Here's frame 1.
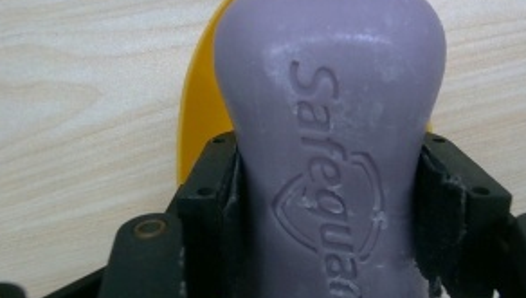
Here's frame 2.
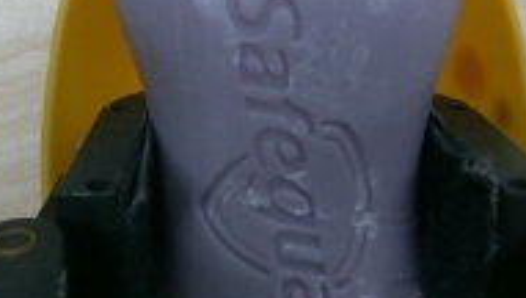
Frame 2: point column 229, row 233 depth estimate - 80 millimetres
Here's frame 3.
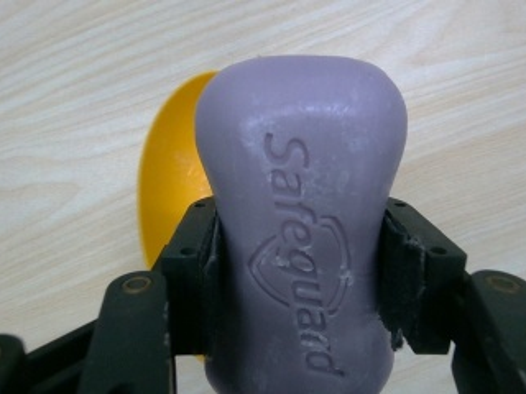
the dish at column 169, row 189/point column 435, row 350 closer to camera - point column 435, row 350
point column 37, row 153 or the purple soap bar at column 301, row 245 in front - the purple soap bar at column 301, row 245
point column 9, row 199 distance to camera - 202 millimetres
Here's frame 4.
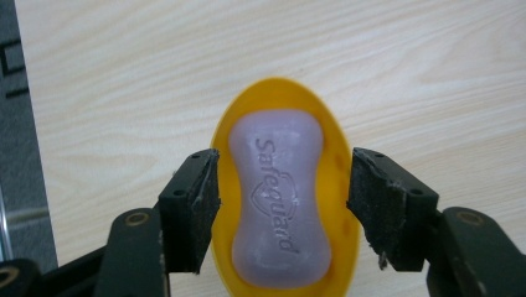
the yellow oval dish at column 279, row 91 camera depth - 146 millimetres
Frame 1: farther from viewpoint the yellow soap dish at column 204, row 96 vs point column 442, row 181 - the yellow soap dish at column 204, row 96
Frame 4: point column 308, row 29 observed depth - 207 millimetres
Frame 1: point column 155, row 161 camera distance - 179 millimetres
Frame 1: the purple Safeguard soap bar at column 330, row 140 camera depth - 73 millimetres
